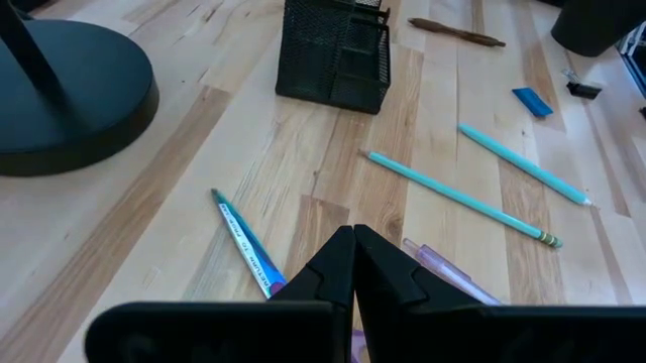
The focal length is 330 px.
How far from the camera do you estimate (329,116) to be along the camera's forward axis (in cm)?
31.4

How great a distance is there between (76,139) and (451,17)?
49.3cm

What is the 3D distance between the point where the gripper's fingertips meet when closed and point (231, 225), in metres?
0.141

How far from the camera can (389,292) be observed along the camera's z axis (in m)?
0.066

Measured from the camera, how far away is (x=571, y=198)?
307 mm

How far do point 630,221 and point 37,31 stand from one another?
55.3 centimetres

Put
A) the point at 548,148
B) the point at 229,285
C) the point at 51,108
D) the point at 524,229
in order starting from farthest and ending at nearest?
the point at 548,148
the point at 524,229
the point at 51,108
the point at 229,285

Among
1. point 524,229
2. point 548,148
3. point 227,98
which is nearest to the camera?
point 524,229

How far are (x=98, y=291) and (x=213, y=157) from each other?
0.120m

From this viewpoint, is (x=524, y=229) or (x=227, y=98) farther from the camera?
(x=227, y=98)

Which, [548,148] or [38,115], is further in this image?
[548,148]

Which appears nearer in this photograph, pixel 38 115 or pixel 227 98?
pixel 38 115

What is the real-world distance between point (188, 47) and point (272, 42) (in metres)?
0.089

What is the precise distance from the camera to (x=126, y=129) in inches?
9.61

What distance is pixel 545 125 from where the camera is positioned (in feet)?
1.218

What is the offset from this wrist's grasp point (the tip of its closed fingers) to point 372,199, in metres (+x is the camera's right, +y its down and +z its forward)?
(0.029, -0.007, 0.158)

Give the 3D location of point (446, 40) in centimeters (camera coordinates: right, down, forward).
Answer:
(16.4, -19.5, 44.0)

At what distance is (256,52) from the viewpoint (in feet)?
1.142

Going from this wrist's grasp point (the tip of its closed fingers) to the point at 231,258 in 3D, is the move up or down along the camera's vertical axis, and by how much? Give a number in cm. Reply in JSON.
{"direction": "down", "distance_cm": 3.1}

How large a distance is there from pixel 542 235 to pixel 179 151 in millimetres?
308

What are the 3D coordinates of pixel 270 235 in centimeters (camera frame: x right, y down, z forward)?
(-3.9, 3.6, 23.3)

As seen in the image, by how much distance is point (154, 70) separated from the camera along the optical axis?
30.6cm

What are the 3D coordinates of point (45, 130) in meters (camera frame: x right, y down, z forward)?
(-0.189, -0.037, 0.218)

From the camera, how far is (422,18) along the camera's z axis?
44.9 centimetres

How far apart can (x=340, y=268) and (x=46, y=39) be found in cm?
33.2

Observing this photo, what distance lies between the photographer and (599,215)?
0.304m

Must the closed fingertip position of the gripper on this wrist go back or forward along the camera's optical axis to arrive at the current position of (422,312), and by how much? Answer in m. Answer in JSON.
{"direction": "back", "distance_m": 0.056}
